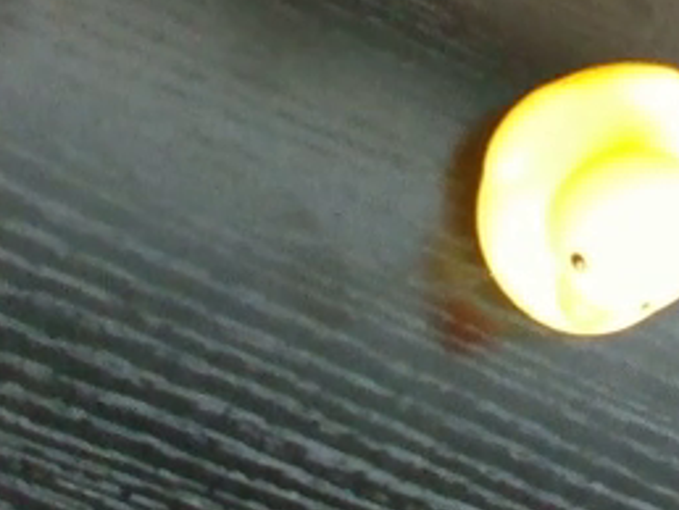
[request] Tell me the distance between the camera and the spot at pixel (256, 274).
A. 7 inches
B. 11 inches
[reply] B.
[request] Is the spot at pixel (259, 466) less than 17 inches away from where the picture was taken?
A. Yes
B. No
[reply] A.
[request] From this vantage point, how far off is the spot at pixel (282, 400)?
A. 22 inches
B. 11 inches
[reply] B.
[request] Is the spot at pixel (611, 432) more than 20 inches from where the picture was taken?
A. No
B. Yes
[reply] A.
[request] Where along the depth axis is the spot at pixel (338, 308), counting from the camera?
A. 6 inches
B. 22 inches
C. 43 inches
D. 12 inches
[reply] D.
